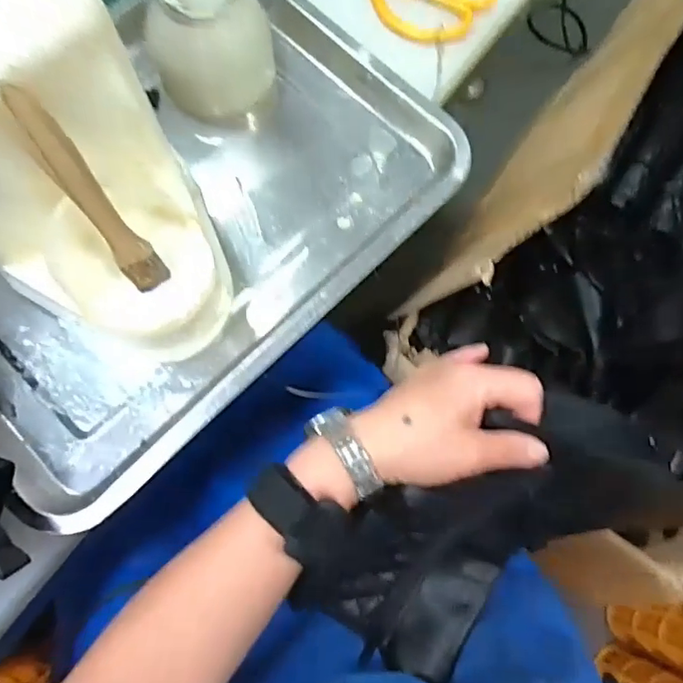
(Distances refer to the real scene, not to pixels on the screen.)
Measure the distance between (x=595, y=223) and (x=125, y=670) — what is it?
59.5cm

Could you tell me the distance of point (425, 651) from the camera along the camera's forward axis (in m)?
0.361

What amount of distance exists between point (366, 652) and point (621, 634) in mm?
847

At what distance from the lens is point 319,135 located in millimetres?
423

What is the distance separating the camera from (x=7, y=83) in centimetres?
24.1

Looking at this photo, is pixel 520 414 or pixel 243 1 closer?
pixel 520 414

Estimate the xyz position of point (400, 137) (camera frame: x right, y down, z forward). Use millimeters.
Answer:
(45, -153, 420)

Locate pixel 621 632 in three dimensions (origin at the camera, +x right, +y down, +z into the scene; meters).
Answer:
(0.518, 0.537, 0.970)

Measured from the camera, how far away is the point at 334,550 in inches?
12.19

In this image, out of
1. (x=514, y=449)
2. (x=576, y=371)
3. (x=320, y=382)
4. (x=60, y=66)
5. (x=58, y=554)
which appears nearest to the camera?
(x=60, y=66)

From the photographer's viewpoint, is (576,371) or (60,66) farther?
(576,371)

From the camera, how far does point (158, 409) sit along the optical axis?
0.365 m

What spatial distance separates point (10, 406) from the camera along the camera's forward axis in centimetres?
36.6

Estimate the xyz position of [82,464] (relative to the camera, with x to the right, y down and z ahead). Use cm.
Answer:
(-16.8, 8.0, 35.2)

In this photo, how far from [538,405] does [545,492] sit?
5.8cm

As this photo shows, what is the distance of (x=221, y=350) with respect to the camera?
1.251 ft

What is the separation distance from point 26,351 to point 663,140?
59.7 cm

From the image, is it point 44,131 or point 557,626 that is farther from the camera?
point 557,626

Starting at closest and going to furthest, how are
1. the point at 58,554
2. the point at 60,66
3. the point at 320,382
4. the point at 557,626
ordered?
the point at 60,66, the point at 58,554, the point at 557,626, the point at 320,382

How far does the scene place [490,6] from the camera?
0.461 m

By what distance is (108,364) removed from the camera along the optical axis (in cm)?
36.7

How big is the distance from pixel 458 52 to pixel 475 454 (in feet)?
1.092

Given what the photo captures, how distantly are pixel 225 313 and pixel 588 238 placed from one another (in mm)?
439
